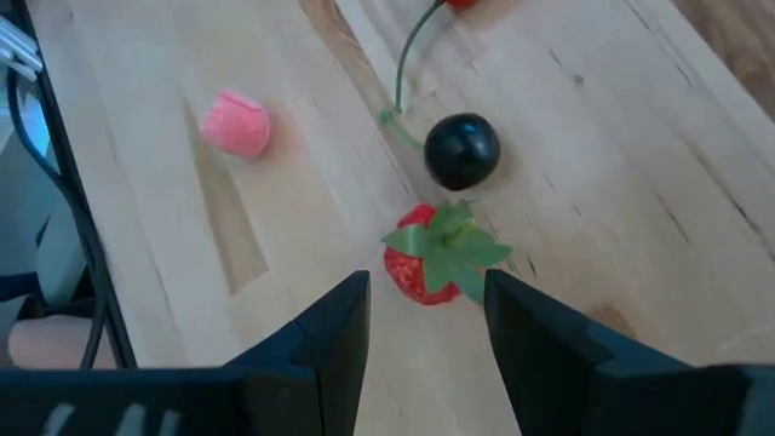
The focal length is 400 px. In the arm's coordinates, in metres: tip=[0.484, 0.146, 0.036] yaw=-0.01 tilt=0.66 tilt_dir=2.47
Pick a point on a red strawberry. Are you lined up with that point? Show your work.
Red strawberry: at (426, 269)
Where the gripper would land, going straight down: (445, 284)
Gap right in the image ≈ -0.005 m
Gap up in the image ≈ 0.004 m
Image right, in the arm's axes = (cos(yaw), sin(yaw)) = (cos(-0.01), sin(-0.01)) = (1.000, -0.010)
Image up, in the arm's axes = (-sin(yaw), cos(yaw)) = (0.010, 1.000)
Move = gap right × image right + gap up × image up = -0.005 × (1.000, -0.010) + 0.004 × (0.010, 1.000) = (-0.005, 0.004) m
Target = tip + move = (0.484, 0.146) + (-0.005, 0.004) = (0.479, 0.150) m
Distance to move = √((-0.005)² + 0.004²) = 0.006 m
Lined up (within 0.02 m)? 0.006 < 0.02, so yes
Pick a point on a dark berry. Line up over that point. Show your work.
Dark berry: at (460, 150)
Where the gripper would land, going straight down: (445, 284)
Gap right in the image ≈ 0.004 m
Gap up in the image ≈ 0.040 m
Image right, in the arm's axes = (cos(yaw), sin(yaw)) = (cos(-0.01), sin(-0.01)) = (1.000, -0.010)
Image up, in the arm's axes = (-sin(yaw), cos(yaw)) = (0.010, 1.000)
Move = gap right × image right + gap up × image up = 0.004 × (1.000, -0.010) + 0.040 × (0.010, 1.000) = (0.004, 0.040) m
Target = tip + move = (0.484, 0.146) + (0.004, 0.040) = (0.488, 0.186) m
Distance to move = √(0.004² + 0.040²) = 0.040 m
Lined up before the move (within 0.02 m)? 0.040 ≥ 0.02, so no
